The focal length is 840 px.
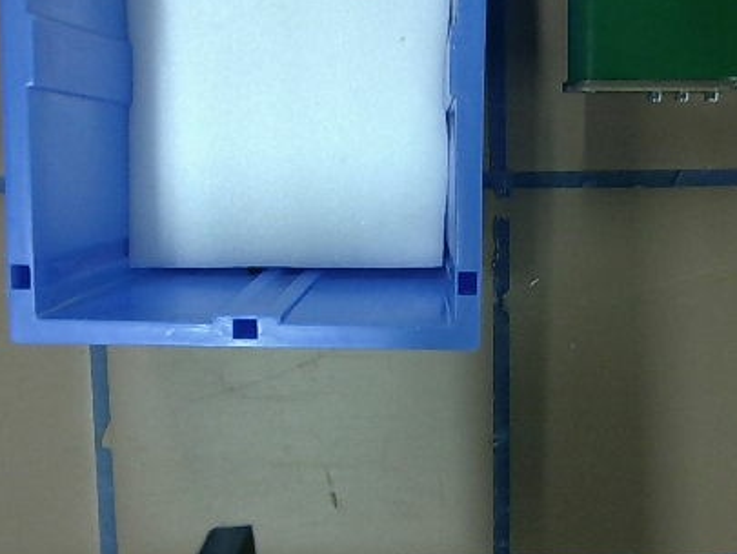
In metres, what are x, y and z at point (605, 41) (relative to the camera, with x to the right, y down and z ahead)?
(0.116, -0.116, 0.403)

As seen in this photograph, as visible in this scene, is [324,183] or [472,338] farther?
[324,183]

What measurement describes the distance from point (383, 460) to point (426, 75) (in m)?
0.23

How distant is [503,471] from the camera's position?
20.35 inches

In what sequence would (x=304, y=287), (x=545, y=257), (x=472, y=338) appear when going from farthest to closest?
1. (x=545, y=257)
2. (x=304, y=287)
3. (x=472, y=338)

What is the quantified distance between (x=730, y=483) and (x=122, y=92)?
419 mm

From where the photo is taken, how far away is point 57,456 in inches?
21.37

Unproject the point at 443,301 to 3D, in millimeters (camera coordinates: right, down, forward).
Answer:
(37, 12, 416)

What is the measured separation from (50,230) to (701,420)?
0.38 metres

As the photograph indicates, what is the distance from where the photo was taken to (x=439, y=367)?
51.0cm

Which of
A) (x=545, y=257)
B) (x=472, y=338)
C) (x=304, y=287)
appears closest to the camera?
(x=472, y=338)

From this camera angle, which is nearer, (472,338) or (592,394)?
(472,338)

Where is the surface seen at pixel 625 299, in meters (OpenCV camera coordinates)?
(0.153, 0.014, 0.493)

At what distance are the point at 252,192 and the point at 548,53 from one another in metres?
0.19

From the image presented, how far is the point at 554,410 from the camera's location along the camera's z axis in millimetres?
508

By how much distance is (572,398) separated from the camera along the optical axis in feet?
1.66

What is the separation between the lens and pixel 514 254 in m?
0.49

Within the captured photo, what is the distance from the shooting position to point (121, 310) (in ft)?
1.31

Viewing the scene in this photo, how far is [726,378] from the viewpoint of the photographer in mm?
494

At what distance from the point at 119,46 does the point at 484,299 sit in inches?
9.68

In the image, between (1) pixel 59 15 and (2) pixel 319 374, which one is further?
(2) pixel 319 374

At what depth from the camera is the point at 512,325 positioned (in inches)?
19.76

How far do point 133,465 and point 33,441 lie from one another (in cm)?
6.3
